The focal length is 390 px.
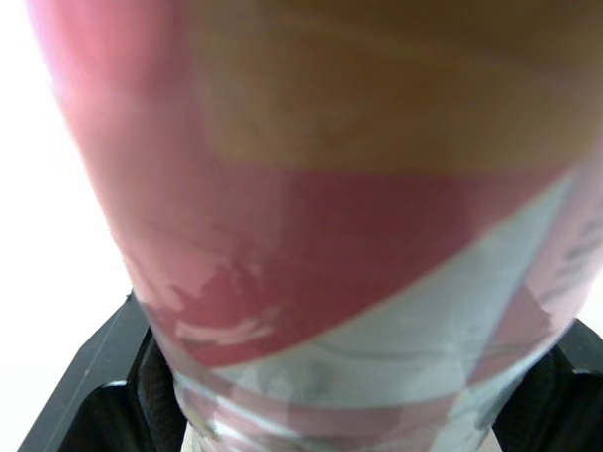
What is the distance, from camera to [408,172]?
0.05m

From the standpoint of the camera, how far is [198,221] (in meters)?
0.05

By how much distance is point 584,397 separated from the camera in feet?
0.20

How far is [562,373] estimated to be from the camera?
61 millimetres

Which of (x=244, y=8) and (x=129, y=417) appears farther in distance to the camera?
(x=129, y=417)

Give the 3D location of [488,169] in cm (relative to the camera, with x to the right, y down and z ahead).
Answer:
(2.4, -0.7, 4.9)

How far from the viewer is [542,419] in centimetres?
6.4

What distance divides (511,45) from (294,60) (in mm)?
25

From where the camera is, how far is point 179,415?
72 millimetres

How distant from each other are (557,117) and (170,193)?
5.2 centimetres

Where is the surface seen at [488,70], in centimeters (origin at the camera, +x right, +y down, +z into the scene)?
(2.1, -1.8, 4.4)

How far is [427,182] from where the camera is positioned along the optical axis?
0.158ft

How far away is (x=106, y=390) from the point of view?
0.196 ft

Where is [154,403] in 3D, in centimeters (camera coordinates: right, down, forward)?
(-2.4, 3.0, 6.5)

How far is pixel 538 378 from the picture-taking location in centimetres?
6.5

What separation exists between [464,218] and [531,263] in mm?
21

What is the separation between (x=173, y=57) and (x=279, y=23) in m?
0.01

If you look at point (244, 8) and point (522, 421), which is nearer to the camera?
point (244, 8)

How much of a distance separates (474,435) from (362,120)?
62 millimetres

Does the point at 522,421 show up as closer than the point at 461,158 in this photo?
No

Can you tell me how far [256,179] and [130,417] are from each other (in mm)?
45
